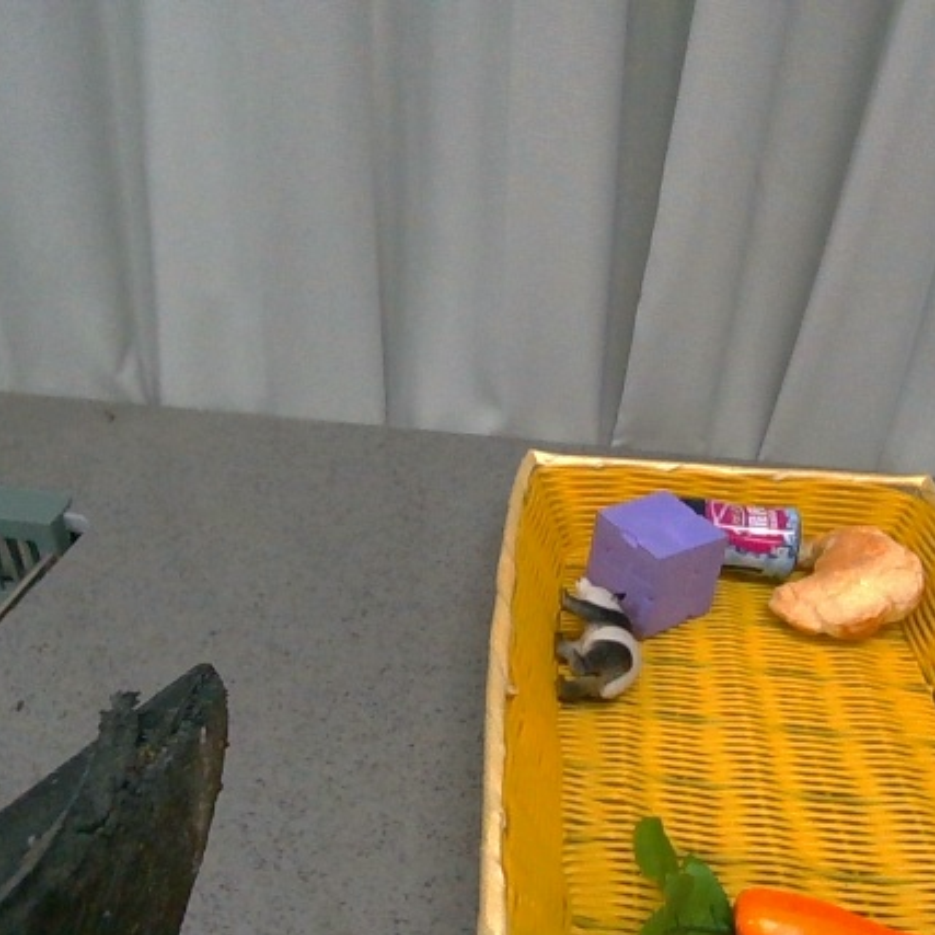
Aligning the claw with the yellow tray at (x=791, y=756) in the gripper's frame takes 14 cm right and 26 cm down.
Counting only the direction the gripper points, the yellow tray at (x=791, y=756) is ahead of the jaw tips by 26 cm.
